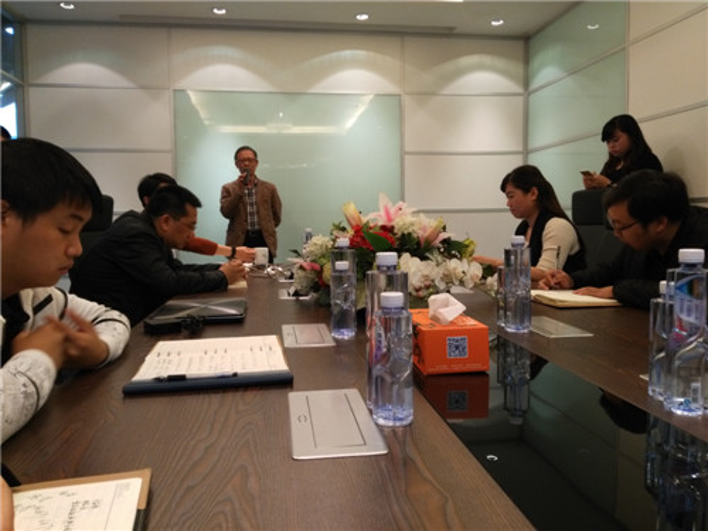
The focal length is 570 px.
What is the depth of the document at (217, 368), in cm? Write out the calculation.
Endpoints: (123, 387), (293, 376)
Physical size ≈ 33.9 cm
Size in the image = √((293 - 123)² + (387 - 376)²) = 170 px
Depth = focal length · physical size / size in the image = 570 · 33.9 / 170 = 113.7 cm
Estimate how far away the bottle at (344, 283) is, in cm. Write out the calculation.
Endpoints: (343, 238), (342, 340)
Physical size ≈ 25.9 cm
Size in the image = √((343 - 342)² + (340 - 238)²) = 102 px
Depth = focal length · physical size / size in the image = 570 · 25.9 / 102 = 144.7 cm
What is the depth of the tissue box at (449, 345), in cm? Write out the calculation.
Endpoints: (412, 341), (489, 341)
Physical size ≈ 14.8 cm
Size in the image = 489 - 412 = 77 px
Depth = focal length · physical size / size in the image = 570 · 14.8 / 77 = 109.6 cm
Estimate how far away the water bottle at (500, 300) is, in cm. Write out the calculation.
Endpoints: (500, 266), (500, 326)
Physical size ≈ 15.7 cm
Size in the image = 326 - 266 = 60 px
Depth = focal length · physical size / size in the image = 570 · 15.7 / 60 = 149.2 cm
